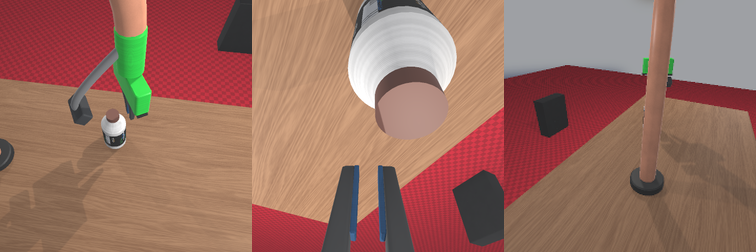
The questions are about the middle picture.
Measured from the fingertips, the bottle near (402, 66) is 54 mm away.
